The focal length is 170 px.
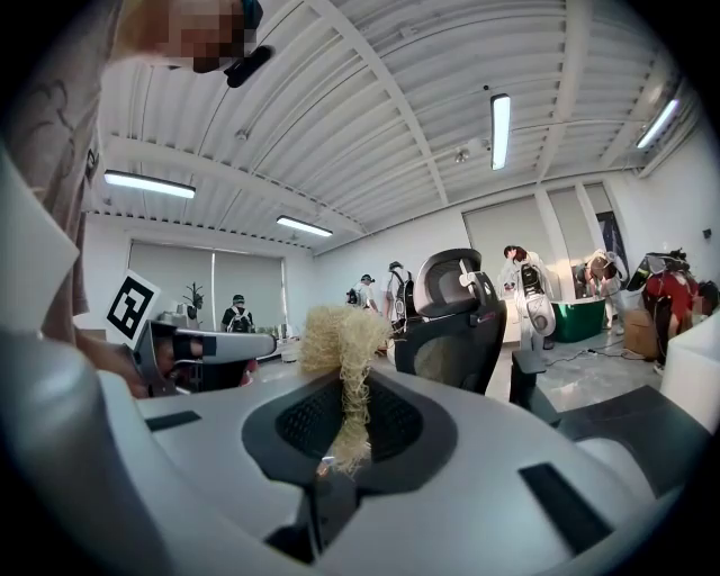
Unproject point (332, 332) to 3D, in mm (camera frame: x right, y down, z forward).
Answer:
(-16, 31, 103)

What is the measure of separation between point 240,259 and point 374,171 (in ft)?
11.139

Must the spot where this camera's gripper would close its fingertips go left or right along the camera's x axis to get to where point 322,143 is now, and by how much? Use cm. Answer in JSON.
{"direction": "left", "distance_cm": 40.8}

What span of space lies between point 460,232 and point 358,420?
3.570 m

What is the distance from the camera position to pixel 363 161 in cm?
199.2

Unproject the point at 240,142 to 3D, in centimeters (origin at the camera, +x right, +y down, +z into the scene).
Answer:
(-128.1, -153.0, 129.3)

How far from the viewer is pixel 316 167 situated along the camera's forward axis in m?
1.980

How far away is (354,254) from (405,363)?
156.80 inches

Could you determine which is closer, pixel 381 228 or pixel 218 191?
pixel 218 191

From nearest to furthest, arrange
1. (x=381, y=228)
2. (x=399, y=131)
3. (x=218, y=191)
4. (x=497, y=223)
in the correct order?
(x=399, y=131) → (x=218, y=191) → (x=497, y=223) → (x=381, y=228)

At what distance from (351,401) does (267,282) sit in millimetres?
4448

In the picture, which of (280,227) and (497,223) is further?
(280,227)

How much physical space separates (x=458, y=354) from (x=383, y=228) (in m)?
3.604

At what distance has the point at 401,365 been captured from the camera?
1.267 feet

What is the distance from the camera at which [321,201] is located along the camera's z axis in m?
2.803

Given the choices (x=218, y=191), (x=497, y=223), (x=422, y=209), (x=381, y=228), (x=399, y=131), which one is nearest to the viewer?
(x=399, y=131)

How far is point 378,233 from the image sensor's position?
154.41 inches

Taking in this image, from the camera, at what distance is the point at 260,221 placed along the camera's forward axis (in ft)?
9.967

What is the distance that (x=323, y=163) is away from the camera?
1.939 m

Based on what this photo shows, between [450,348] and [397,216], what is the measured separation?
11.714ft

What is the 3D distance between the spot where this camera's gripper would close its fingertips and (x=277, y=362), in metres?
3.915

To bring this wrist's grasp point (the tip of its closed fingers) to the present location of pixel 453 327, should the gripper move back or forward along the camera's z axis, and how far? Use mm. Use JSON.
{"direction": "forward", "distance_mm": 288}

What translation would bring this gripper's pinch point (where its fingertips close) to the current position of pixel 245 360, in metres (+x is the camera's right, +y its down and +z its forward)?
(-0.110, 0.028, 0.043)

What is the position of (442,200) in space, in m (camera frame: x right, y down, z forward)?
(1.593, -1.555, 2.829)

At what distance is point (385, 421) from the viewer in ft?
0.251

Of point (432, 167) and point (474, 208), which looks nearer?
point (432, 167)

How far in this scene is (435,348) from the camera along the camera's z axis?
404 mm
